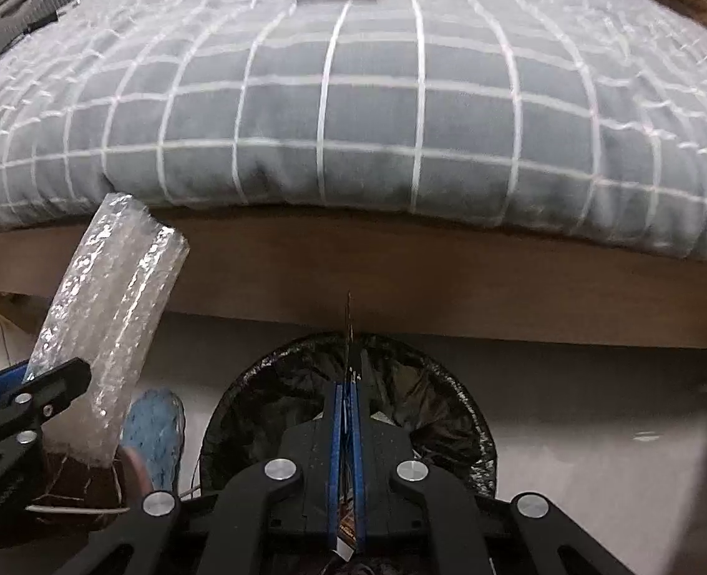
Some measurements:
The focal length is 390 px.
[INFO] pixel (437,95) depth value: 17 cm.
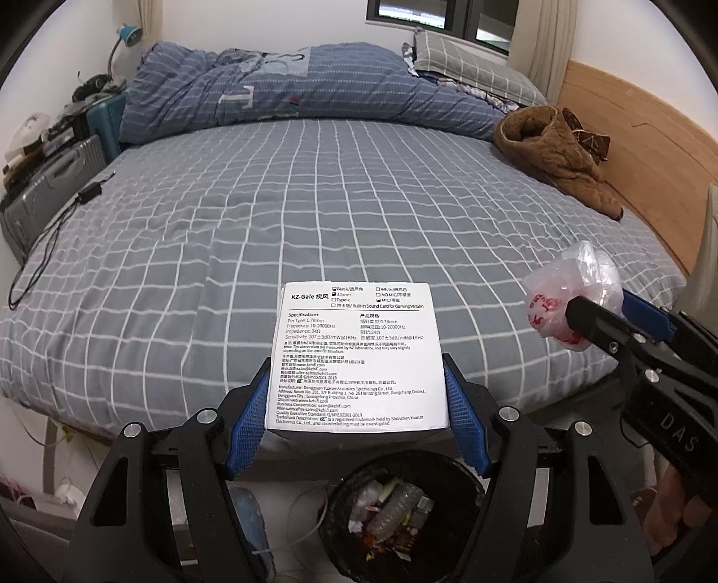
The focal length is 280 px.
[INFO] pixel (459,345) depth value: 25 cm.
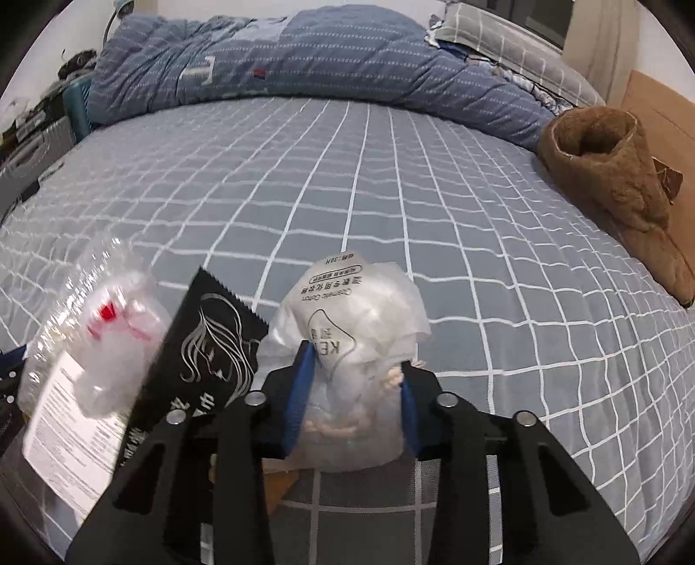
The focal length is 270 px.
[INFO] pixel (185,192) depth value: 24 cm.
